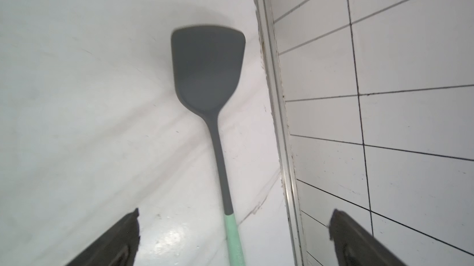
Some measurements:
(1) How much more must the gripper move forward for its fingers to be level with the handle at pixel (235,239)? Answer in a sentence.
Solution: In the pointing direction, the distance still to close between the jaws and the handle at pixel (235,239) is 0.090 m.
